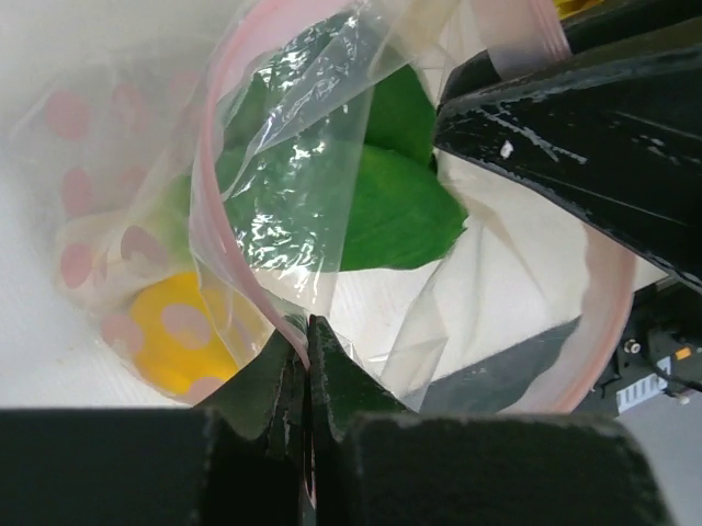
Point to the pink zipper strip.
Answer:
(221, 236)

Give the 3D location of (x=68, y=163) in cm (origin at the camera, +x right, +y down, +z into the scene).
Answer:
(-17.8, -6.2, 28.2)

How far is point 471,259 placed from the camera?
0.412 meters

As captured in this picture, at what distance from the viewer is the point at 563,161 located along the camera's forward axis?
13.5 centimetres

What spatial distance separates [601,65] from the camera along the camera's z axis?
0.378ft

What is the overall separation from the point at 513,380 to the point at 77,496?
18.56 inches

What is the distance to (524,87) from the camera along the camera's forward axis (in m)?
0.125

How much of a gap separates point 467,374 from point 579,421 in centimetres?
42.4

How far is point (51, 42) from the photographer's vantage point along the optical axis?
264mm

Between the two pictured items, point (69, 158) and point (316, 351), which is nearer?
point (316, 351)

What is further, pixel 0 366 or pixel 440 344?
pixel 440 344

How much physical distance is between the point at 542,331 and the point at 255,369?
416 mm

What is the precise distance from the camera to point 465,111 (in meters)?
0.136

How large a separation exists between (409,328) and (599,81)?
307 mm

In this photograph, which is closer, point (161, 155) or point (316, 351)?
point (316, 351)

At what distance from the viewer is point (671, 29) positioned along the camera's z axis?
0.111 meters

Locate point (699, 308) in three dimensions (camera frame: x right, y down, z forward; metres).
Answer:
(0.335, 0.044, 0.487)

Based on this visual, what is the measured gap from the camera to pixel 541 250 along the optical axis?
0.428m
